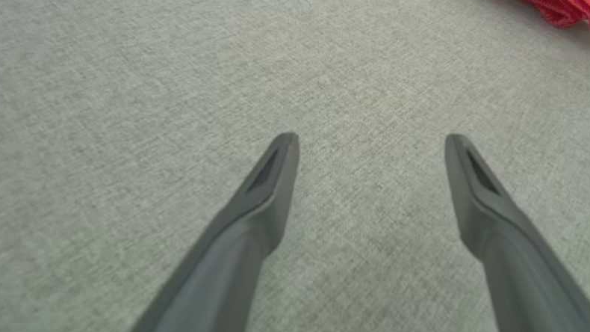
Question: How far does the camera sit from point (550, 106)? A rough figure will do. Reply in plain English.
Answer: Looking through the camera, point (550, 106) is about 17 cm away.

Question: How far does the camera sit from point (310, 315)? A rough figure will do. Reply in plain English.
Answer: Looking through the camera, point (310, 315) is about 10 cm away.

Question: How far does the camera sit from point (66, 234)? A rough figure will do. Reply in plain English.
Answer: Looking through the camera, point (66, 234) is about 11 cm away.

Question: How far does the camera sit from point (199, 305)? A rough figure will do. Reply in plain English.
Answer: Looking through the camera, point (199, 305) is about 7 cm away.

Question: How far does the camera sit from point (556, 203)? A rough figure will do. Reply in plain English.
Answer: Looking through the camera, point (556, 203) is about 13 cm away.

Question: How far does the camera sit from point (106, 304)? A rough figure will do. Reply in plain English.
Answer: Looking through the camera, point (106, 304) is about 10 cm away.

